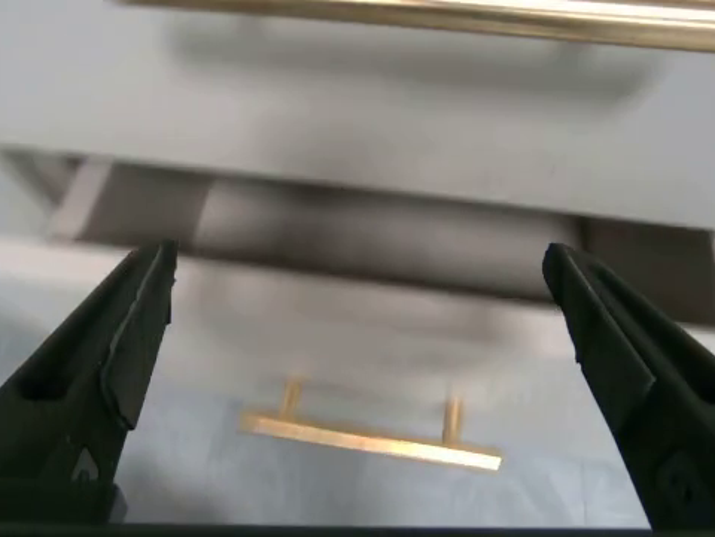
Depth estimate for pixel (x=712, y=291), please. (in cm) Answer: 24.5 centimeters.
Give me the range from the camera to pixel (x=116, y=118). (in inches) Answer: 7.9 inches.
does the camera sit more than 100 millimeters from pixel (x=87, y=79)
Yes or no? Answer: Yes.
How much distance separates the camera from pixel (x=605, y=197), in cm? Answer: 21.5 centimeters.
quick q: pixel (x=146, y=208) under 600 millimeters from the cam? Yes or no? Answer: Yes.
